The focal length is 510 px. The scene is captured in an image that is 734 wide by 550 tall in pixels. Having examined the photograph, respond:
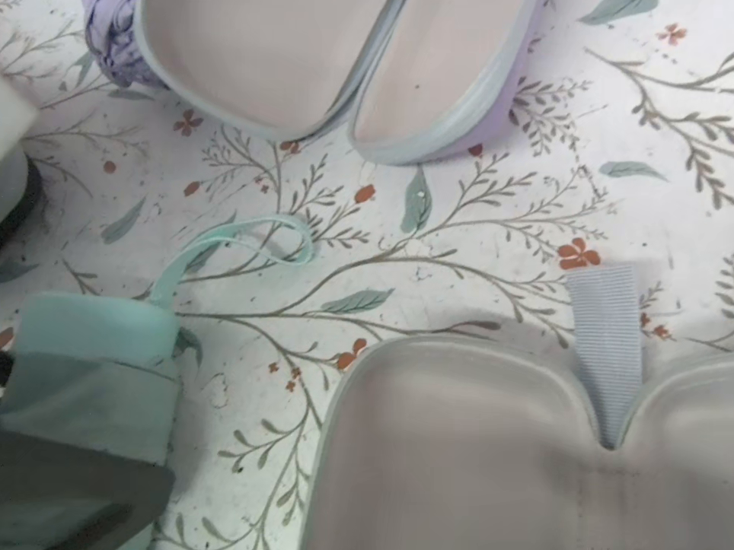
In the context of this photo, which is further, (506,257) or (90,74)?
(90,74)

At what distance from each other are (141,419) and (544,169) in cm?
17.4

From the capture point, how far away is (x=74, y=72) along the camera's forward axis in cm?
31.0

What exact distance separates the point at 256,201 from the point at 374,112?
6.3cm

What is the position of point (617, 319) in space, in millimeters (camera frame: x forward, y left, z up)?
(167, -88, -14)

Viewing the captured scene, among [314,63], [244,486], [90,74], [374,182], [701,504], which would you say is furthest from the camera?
[90,74]

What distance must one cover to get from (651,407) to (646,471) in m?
0.019

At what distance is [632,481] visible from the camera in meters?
0.147

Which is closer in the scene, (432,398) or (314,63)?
(432,398)

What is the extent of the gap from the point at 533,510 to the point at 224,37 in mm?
217

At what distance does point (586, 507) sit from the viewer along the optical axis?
14.8cm

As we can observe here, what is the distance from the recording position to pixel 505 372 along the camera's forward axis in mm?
172

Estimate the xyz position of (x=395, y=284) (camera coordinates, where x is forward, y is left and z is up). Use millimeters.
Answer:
(200, -13, -4)

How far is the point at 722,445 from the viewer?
142 millimetres

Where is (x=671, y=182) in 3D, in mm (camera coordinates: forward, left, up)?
(178, -115, 33)

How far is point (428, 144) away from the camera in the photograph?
17.2 cm

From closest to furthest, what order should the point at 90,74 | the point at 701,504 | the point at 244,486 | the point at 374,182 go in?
the point at 701,504
the point at 244,486
the point at 374,182
the point at 90,74

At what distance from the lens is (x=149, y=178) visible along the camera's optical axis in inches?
10.32

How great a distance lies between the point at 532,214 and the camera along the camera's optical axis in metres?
0.192

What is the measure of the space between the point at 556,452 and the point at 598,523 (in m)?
0.023

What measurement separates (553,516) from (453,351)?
0.196ft

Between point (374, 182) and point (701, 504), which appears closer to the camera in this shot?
point (701, 504)

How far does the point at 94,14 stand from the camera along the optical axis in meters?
0.249
